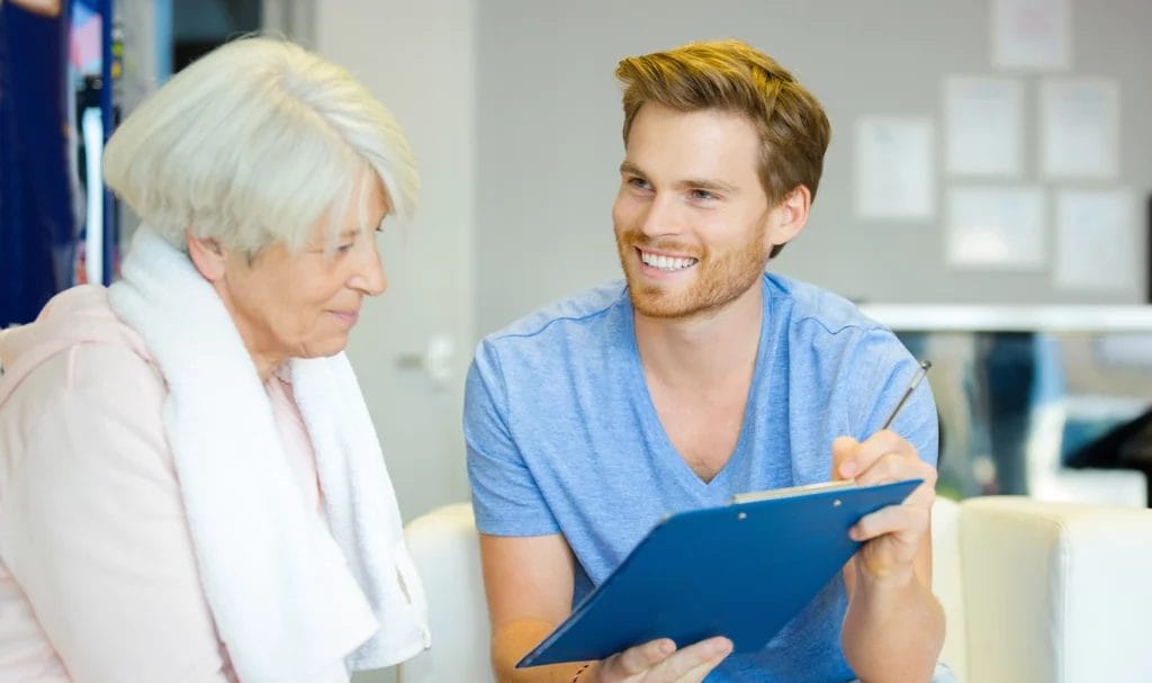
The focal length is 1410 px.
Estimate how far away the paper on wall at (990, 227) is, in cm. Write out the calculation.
Endpoints: (945, 227), (1047, 227)
True size ~ 31.0 cm
Apparent size = 1047 - 945 = 102 px
Depth = focal length * true size / apparent size = 1410 * 31.0 / 102 = 428.5 cm
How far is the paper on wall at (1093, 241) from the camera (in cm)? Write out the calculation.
Endpoints: (1098, 190), (1098, 291)
True size ~ 31.0 cm
Apparent size = 291 - 190 = 101 px
Depth = focal length * true size / apparent size = 1410 * 31.0 / 101 = 432.8 cm
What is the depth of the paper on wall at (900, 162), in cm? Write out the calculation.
Endpoints: (894, 115), (894, 221)
True size ~ 31.6 cm
Apparent size = 221 - 115 = 106 px
Depth = focal length * true size / apparent size = 1410 * 31.6 / 106 = 420.3 cm
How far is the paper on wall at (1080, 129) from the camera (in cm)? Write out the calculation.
Endpoints: (1080, 77), (1080, 179)
True size ~ 31.0 cm
Apparent size = 179 - 77 = 102 px
Depth = focal length * true size / apparent size = 1410 * 31.0 / 102 = 428.5 cm
